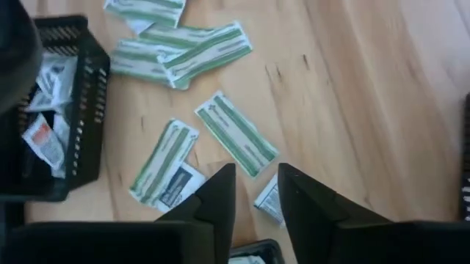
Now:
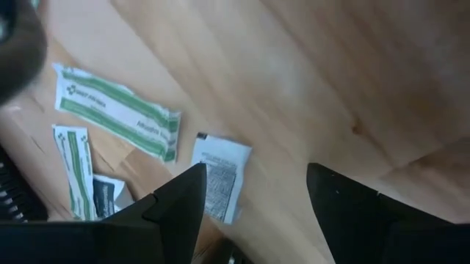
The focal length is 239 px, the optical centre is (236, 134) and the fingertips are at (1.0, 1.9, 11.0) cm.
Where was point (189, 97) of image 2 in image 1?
[288, 147]
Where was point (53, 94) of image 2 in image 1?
[198, 104]
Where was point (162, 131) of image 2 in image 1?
[259, 156]
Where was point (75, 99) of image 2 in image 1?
[209, 113]
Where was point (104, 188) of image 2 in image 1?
[181, 174]
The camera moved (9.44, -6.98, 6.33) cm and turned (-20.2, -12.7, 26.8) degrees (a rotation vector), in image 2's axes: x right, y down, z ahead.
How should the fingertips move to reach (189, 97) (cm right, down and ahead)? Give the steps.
Match in image 1: (288, 147)
Lens distortion: small
Without the rotation = (288, 147) rotated by (20.2, 12.7, -26.8) degrees = (330, 18)
Disparity in x = 330 − 189 = 141 px
Pixels from centre = 330 − 236 = 94 px
Depth = (focal length × move right − pixels from centre × move ahead) ÷ disparity = (239 × 9.44 − 94 × 6.33) ÷ 141 = (2256.16 − 595.02) ÷ 141 = 1661.14 ÷ 141 = 11.8 cm
Right of the camera = (x − centre x) × depth ÷ focal length = (189 − 236) × 11.8 ÷ 239 = -2.3 cm
Down from the camera = (y − centre y) × depth ÷ focal length = (97 − 134) × 11.8 ÷ 239 = -1.8 cm
Offset = (right, down, depth) − fingertips = (-2.3, -1.8, 11.8) − (1.0, 1.9, 11.0) = (-3.3, -3.7, 0.8) cm
Between the fingers? no
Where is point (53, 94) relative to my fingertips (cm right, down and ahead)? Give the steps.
Match in image 1: (198, 104)
Lens distortion: small
Without the rotation = (198, 104) rotated by (20.2, 12.7, -26.8) degrees = (218, 25)
Disparity in x = 218 − 53 = 165 px
Pixels from centre = 218 − 236 = -18 px
Depth = (focal length × move right − pixels from centre × move ahead) ÷ disparity = (239 × 9.44 − (-18) × 6.33) ÷ 165 = (2256.16 − (-113.94)) ÷ 165 = 2370.1 ÷ 165 = 14.4 cm
Right of the camera ≈ -11.2 cm
Down from the camera ≈ -2.4 cm
Offset = (right, down, depth) − fingertips = (-11.2, -2.4, 14.4) − (1.0, 1.9, 11.0) = (-12.2, -4.3, 3.4) cm
Between the fingers? no
